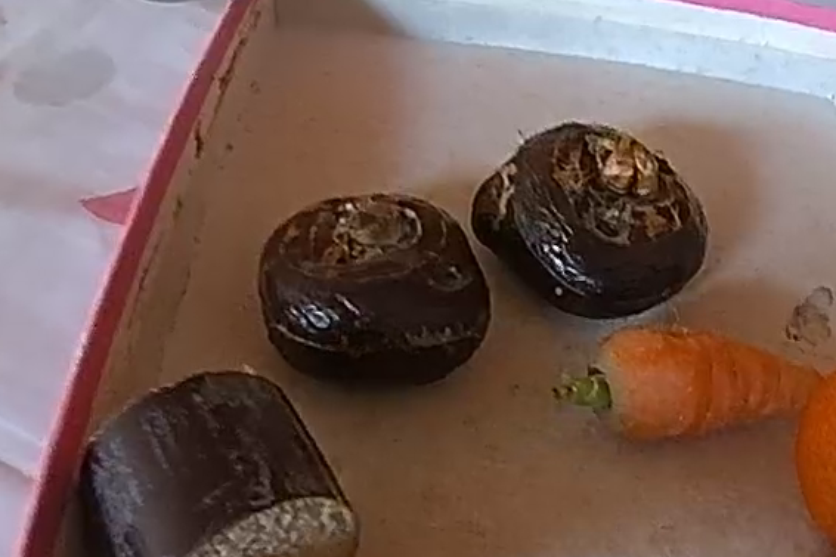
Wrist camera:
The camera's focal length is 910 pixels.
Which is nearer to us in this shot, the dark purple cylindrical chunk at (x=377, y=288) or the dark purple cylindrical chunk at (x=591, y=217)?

The dark purple cylindrical chunk at (x=377, y=288)

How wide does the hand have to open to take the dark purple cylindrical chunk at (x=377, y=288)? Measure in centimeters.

4.1 centimetres

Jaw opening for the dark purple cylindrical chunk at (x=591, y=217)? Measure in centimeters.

4.4 centimetres

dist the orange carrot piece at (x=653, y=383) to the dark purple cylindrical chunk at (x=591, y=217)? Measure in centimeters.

3.9 centimetres

